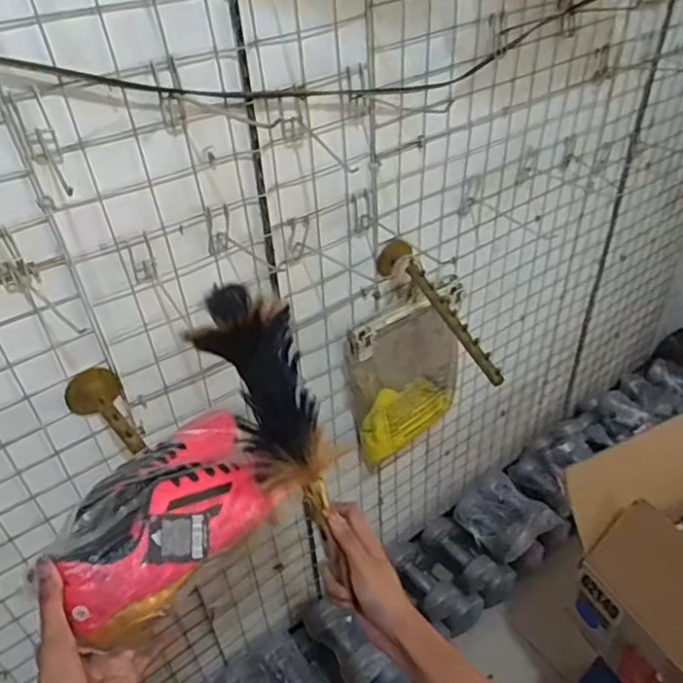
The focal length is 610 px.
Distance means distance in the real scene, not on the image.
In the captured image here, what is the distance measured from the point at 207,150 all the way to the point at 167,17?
0.14 m

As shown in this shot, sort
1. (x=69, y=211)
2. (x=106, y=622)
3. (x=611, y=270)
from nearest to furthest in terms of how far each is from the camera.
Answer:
(x=106, y=622) < (x=69, y=211) < (x=611, y=270)

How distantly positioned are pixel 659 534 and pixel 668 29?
3.242 ft

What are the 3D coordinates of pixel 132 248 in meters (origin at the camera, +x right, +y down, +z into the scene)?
(-0.248, -0.111, 0.741)

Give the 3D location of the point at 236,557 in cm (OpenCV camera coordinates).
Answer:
(-20.3, 42.3, 119.5)

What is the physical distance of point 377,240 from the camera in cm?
98.4

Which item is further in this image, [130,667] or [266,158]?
[266,158]

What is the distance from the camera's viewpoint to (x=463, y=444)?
1.55m

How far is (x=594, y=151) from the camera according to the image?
1247 mm

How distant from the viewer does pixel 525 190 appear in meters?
1.17

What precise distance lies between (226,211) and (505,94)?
525 mm

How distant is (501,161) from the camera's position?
3.552ft

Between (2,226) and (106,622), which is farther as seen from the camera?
(2,226)

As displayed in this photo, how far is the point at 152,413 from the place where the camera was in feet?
2.89

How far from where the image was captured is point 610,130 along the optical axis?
1.24 meters

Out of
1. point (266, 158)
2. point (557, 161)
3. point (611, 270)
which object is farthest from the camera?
point (611, 270)

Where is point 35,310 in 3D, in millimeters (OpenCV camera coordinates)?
(-345, -34, 706)

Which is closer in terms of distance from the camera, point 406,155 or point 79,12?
point 79,12

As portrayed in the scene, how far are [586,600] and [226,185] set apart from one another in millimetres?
828

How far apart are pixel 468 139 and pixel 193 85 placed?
48.6cm

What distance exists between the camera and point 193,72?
68.3 centimetres

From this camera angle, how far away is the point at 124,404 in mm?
846

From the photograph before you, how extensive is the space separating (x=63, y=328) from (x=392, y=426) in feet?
2.03
